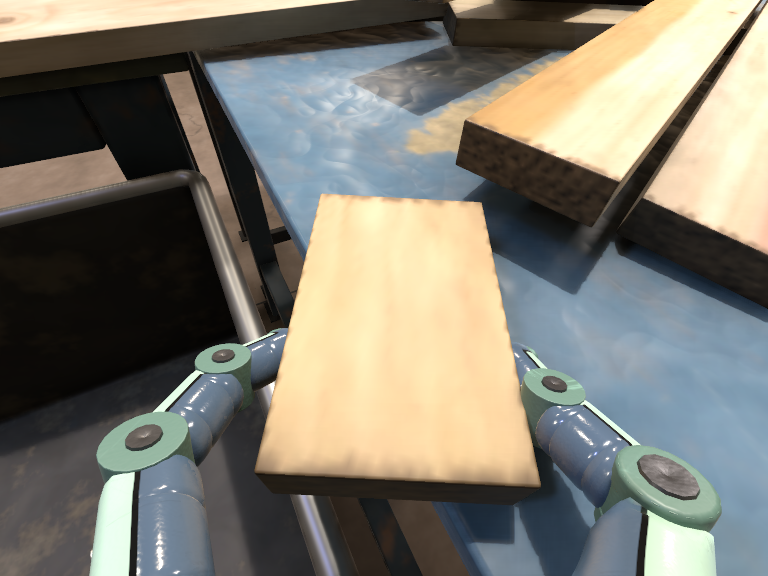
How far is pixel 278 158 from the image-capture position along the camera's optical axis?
15.5cm

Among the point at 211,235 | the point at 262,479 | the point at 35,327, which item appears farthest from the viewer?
the point at 35,327

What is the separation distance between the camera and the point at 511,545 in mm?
72

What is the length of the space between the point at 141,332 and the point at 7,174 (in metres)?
1.73

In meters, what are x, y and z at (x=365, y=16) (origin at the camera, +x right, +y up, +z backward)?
(-0.012, 0.171, -0.236)

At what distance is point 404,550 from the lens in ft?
1.80

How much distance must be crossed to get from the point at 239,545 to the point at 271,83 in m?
0.32

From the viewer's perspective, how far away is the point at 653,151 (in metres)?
0.17

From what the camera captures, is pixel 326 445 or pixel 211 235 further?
pixel 211 235

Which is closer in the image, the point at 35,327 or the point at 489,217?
the point at 489,217

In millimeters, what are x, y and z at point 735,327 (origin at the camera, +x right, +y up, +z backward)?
(102, -11, -108)

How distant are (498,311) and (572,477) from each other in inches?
1.46

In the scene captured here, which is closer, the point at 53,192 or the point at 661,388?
the point at 661,388

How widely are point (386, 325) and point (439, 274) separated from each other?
0.069ft

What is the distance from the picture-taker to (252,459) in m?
0.32

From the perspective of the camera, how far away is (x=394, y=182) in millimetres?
147

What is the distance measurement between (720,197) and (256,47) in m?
0.25

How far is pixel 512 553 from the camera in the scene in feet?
0.23

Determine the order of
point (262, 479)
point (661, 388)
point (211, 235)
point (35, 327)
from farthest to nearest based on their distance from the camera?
point (35, 327), point (211, 235), point (661, 388), point (262, 479)

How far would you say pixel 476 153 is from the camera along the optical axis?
4.70 inches

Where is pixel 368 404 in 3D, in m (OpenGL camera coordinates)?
(-0.003, -0.023, -0.073)

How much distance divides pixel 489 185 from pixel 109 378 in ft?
1.28

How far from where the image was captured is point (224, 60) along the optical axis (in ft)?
0.72
